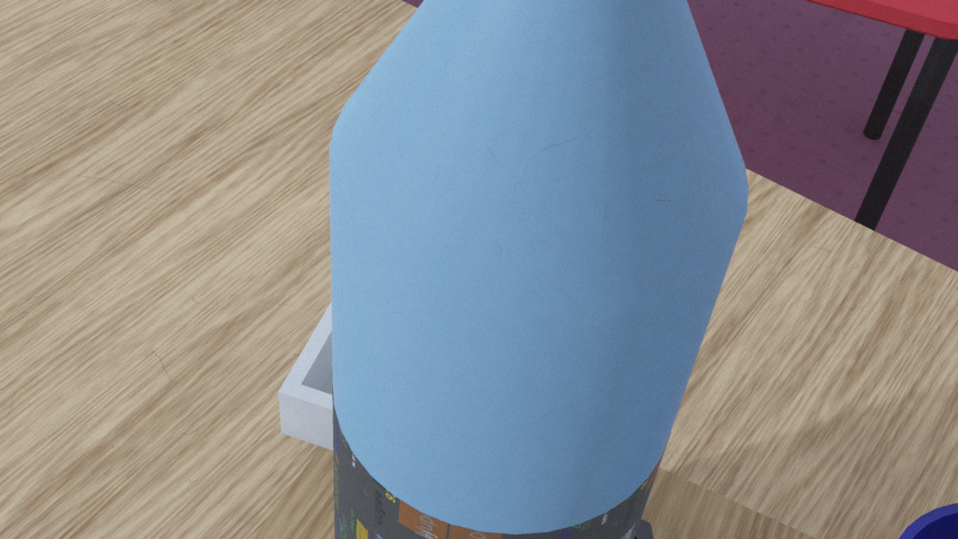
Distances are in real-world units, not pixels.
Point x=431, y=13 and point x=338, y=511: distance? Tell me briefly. Point x=431, y=13 and point x=338, y=511 sit about 158 mm from each other.
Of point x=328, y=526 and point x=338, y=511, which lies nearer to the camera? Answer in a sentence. Of point x=328, y=526 and point x=338, y=511, the one in front from the camera's view is point x=338, y=511.
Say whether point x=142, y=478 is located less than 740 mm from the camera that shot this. yes
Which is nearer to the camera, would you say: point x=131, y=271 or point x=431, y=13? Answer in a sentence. Looking at point x=131, y=271 and point x=431, y=13, what sits nearer the lens is point x=431, y=13.
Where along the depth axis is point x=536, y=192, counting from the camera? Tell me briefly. Judging by eye, point x=536, y=192 is 207 mm from the camera.
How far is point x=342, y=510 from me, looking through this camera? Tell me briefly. The depth of point x=342, y=510 is 312 mm.
